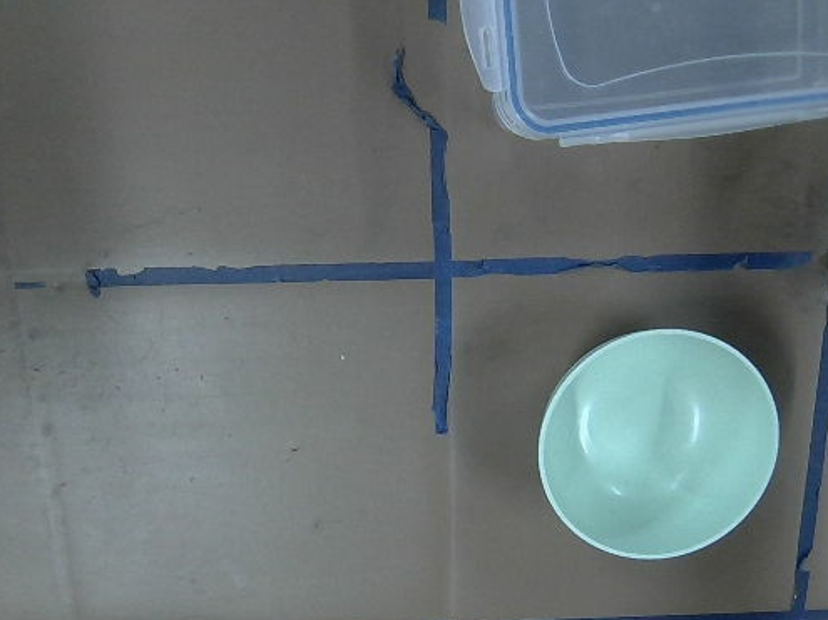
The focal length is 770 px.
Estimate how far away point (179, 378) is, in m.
0.467
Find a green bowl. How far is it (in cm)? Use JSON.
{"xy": [659, 437], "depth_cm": 48.3}
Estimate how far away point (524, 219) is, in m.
0.450
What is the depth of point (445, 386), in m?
0.474
